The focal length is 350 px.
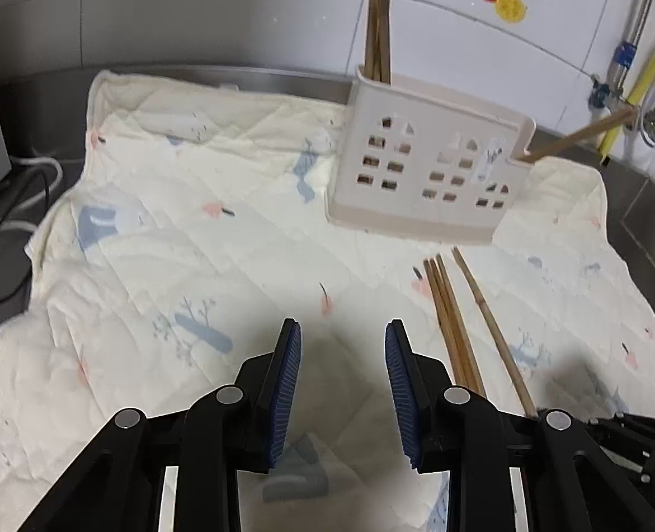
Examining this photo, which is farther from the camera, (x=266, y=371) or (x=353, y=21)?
(x=353, y=21)

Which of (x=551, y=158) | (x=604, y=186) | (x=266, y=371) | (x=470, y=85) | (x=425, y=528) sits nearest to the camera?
(x=266, y=371)

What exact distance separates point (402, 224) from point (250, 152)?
17.8 centimetres

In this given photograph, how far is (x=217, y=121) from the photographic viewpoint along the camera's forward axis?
1.060 feet

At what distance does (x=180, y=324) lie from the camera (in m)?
0.23

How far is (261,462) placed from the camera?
6.9 centimetres

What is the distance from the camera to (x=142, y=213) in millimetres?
289

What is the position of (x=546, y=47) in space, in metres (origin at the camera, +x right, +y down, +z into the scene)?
(0.287, -0.282, 0.316)

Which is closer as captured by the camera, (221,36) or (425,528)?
(425,528)

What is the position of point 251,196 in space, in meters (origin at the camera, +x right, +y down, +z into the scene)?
(-0.077, -0.069, 0.339)

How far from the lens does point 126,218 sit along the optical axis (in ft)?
0.91

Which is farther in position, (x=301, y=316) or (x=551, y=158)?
(x=551, y=158)

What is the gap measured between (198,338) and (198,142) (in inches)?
8.63

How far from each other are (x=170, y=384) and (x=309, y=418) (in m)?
0.09

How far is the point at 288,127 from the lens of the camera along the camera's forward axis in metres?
0.34

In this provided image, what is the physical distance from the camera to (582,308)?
0.31 m

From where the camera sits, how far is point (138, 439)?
0.06m

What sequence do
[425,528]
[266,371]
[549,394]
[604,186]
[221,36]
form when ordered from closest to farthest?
[266,371] < [425,528] < [549,394] < [221,36] < [604,186]

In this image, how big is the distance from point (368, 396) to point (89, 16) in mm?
480

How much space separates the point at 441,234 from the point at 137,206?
306mm

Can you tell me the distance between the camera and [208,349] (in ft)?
0.72

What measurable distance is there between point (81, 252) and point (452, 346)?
31.8 cm

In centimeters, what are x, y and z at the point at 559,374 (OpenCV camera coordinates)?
(20.6, 10.2, 24.8)
